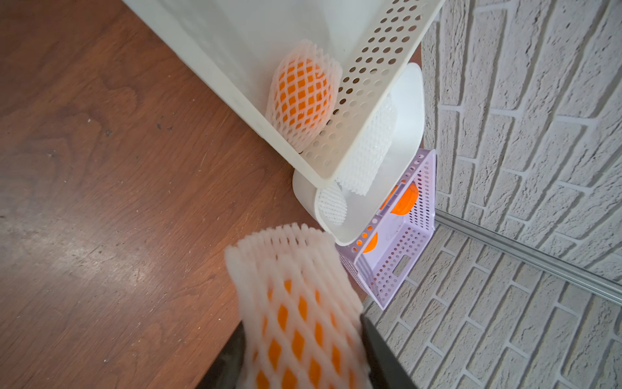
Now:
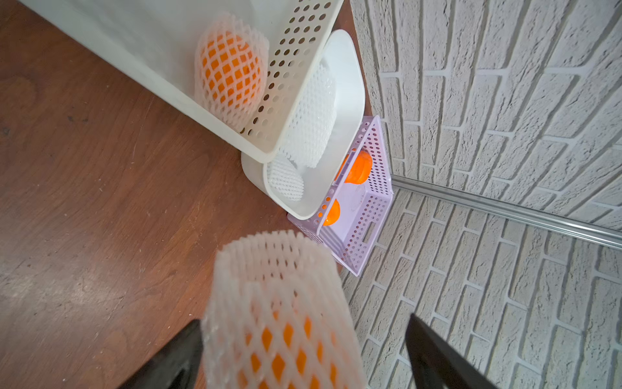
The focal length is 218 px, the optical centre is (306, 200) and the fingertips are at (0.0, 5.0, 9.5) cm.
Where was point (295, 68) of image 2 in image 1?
[363, 98]
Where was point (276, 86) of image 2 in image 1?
[341, 113]
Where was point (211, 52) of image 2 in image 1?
[289, 77]
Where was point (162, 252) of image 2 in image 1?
[207, 256]
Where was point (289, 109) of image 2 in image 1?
[353, 138]
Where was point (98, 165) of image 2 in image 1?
[172, 170]
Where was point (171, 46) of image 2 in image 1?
[252, 69]
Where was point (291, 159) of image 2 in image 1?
[338, 182]
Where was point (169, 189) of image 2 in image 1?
[225, 198]
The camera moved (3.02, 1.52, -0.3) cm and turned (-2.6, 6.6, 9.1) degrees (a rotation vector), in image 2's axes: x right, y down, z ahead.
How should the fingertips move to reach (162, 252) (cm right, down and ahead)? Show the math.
Same point in image 1: (207, 256)
Lens distortion: small
With the camera's turn undone = (207, 256) rotated by (2.6, -6.6, -9.1) degrees = (187, 266)
Disparity in x = 187 - 162 = 25 px
Pixels from centre = 187 - 306 = -119 px
Depth = (focal length × move right - pixels from centre × move ahead) / disparity = (218 × 3.02 - (-119) × (-0.3)) / 25 = (658.36 - 35.7) / 25 = 622.66 / 25 = 24.9 cm
Right of the camera ≈ -16.4 cm
Down from the camera ≈ 5.6 cm
Offset = (right, down, depth) - fingertips = (-16.4, 5.6, 24.9) - (0.0, 5.0, 9.5) = (-16.4, 0.6, 15.4) cm
Between the fingers? no
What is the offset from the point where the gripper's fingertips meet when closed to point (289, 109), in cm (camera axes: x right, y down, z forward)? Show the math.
Same point in image 1: (353, 138)
Lens distortion: small
With the camera's turn undone = (353, 138) rotated by (2.6, -6.6, -9.1) degrees = (317, 124)
Disparity in x = 317 - 289 = 28 px
Pixels from centre = 317 - 306 = 11 px
Depth = (focal length × move right - pixels from centre × move ahead) / disparity = (218 × 3.02 - 11 × (-0.3)) / 28 = (658.36 - (-3.3)) / 28 = 661.66 / 28 = 23.6 cm
Right of the camera ≈ -1.8 cm
Down from the camera ≈ -9.2 cm
Offset = (right, down, depth) - fingertips = (-1.8, -9.2, 23.6) - (0.0, 5.0, 9.5) = (-1.8, -14.2, 14.1) cm
Between the fingers? no
